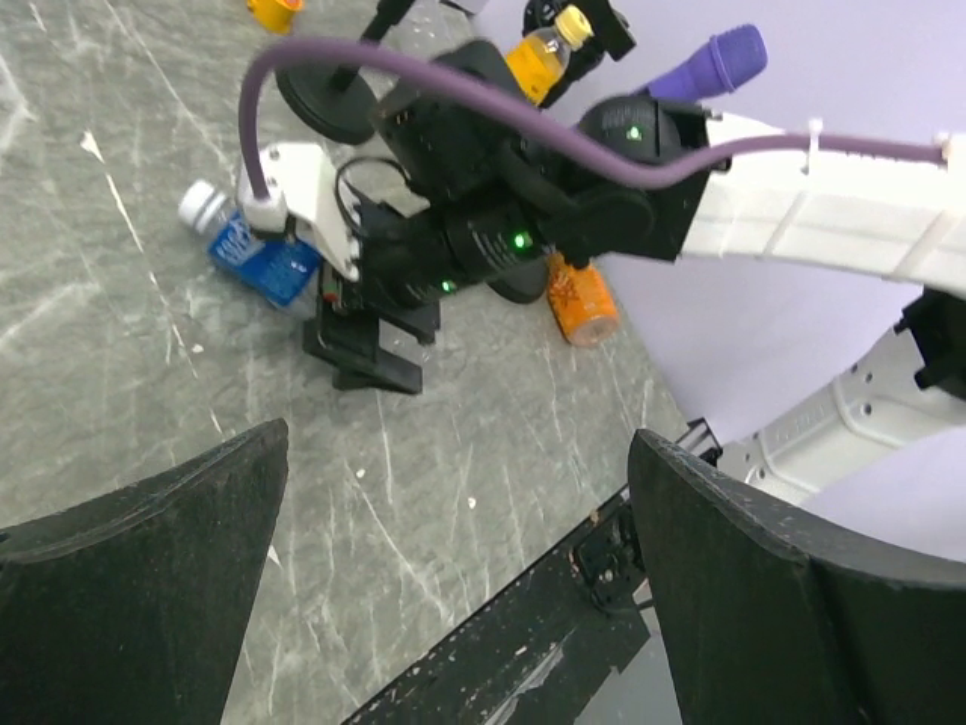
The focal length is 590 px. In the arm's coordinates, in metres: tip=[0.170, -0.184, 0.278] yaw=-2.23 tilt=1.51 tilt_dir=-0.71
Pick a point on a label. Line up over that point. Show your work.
Label: pixel (276, 268)
Going straight down, the gripper lands at: (146, 608)
Gap right in the picture ≈ 0.003 m
Gap up in the picture ≈ 0.216 m
Picture right, in the arm's axes = (cos(yaw), sin(yaw)) = (cos(-2.23), sin(-2.23)) = (-0.612, -0.790)
Picture up, in the arm's axes = (-sin(yaw), cos(yaw)) = (0.790, -0.612)
Move = gap right × picture right + gap up × picture up = 0.003 × (-0.612, -0.790) + 0.216 × (0.790, -0.612) = (0.169, -0.135) m
New position = tip + move = (0.170, -0.184) + (0.169, -0.135) = (0.339, -0.319) m
Distance to move = √(0.169² + (-0.135)²) = 0.216 m
Lined up before the move (within 0.02 m)? 0.216 ≥ 0.02, so no
